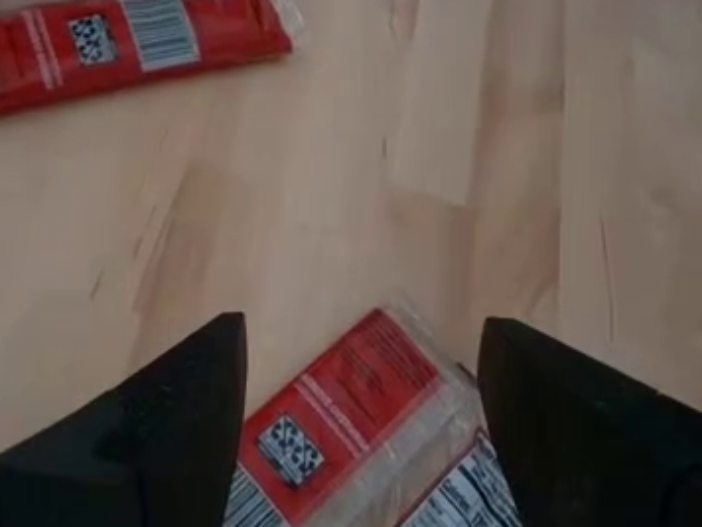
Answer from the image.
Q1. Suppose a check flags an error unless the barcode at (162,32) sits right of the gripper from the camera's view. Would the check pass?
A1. no

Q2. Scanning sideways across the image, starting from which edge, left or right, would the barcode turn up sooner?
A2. left

